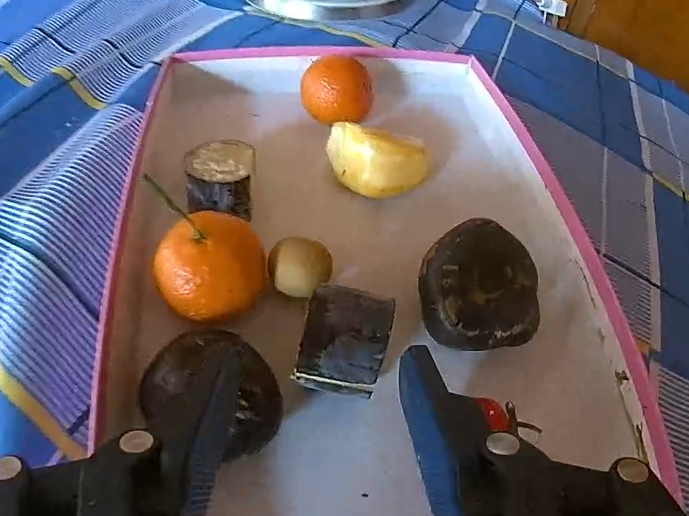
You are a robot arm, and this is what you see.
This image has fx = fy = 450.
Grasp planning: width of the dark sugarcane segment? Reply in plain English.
Close to 2.5 centimetres.
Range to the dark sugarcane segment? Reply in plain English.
About 12.9 centimetres.
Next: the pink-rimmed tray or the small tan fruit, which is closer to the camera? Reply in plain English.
It's the small tan fruit.
